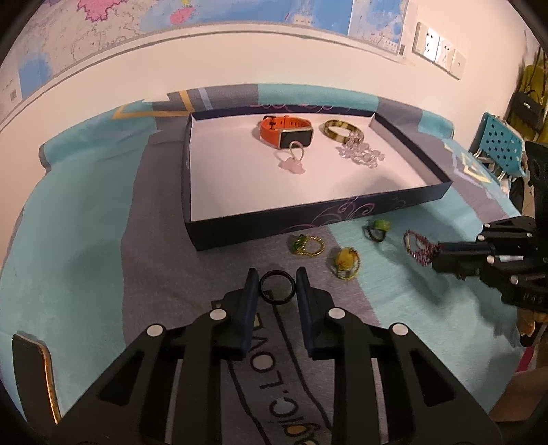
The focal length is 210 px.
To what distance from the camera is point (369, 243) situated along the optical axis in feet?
0.537

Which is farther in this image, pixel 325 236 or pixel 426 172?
pixel 426 172

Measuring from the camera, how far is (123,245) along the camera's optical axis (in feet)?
0.446

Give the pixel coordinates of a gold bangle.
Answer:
(340, 130)

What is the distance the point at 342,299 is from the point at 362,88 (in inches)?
16.01

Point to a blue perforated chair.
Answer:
[500,144]

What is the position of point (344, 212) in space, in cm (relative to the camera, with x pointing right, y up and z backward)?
(5.5, 0.7, -16.3)

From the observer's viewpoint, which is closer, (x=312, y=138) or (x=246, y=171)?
(x=246, y=171)

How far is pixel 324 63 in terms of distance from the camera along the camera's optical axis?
28.9 centimetres

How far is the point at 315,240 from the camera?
16.1cm

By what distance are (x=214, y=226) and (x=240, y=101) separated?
253mm

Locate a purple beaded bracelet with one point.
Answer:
(419, 248)

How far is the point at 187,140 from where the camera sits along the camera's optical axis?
0.619 feet

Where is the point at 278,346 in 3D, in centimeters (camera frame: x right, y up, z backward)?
(0.2, -7.5, -10.9)

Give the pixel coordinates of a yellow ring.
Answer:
(346, 262)

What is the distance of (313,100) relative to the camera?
1.058 feet

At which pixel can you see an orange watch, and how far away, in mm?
(286, 131), 215 mm

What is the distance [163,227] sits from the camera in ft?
0.500

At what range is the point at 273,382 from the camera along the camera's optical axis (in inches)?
3.69

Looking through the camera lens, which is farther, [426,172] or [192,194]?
[426,172]

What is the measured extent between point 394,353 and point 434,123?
63.9 centimetres

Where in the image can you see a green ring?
(377,225)

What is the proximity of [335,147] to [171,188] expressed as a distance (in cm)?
19.9
